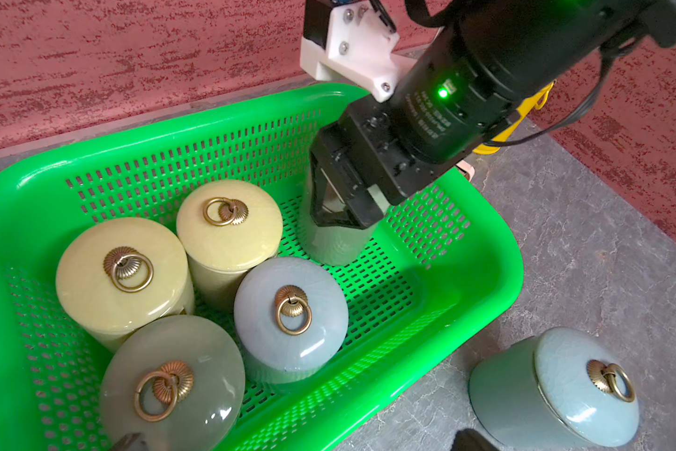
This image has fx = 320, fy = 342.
If a flash went off at the camera, which object would its light reach last, the pale blue canister @ (x=292, y=324) or the grey-green tea canister @ (x=333, y=246)?
=> the grey-green tea canister
If the gripper always grabs whichever remaining object is closest to the camera, would it grab the pale blue canister @ (x=292, y=324) earlier than the grey-green tea canister @ (x=333, y=246)?
=> yes
Does a push to the left in the image carry the grey-green tea canister @ (x=333, y=246) away from or toward the olive canister @ (x=171, y=392)?
=> toward
With the camera turned upside down around its lens axis, which side of the grey-green tea canister @ (x=333, y=246) would the olive canister @ (x=171, y=392) be on, left or right?
=> right
